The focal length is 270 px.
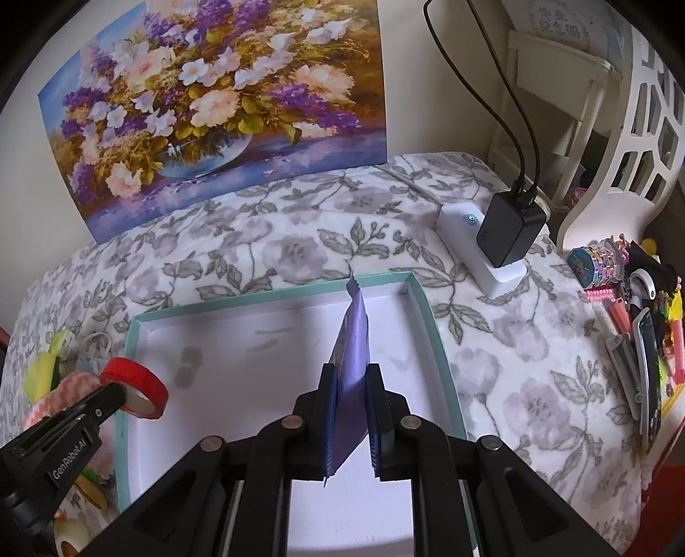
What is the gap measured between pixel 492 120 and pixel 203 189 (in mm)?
557

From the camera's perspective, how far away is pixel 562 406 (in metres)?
0.161

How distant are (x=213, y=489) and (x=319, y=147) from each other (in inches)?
16.02

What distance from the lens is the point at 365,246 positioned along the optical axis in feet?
0.947

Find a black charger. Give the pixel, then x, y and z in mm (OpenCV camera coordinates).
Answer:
[510, 231], at (142, -43, 190)

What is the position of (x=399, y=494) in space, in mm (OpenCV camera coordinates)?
(41, 154, 141)

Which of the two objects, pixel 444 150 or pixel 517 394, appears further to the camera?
pixel 444 150

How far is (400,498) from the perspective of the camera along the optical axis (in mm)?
139

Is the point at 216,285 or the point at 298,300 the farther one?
the point at 216,285

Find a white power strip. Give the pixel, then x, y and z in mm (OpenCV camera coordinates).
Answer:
(466,240), at (129, -42, 255)

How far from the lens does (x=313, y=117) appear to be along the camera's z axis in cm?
33.1

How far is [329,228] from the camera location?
310mm

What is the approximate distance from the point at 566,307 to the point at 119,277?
0.613 m

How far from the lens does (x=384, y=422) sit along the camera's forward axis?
0.072 meters

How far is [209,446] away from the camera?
58mm

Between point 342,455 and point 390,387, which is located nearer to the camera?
point 342,455

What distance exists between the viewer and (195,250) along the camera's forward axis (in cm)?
31.2

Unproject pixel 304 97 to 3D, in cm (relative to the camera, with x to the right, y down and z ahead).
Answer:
(-5.4, -25.6, 30.7)

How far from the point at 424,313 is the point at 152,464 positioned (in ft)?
0.954

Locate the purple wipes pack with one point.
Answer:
(353, 339)
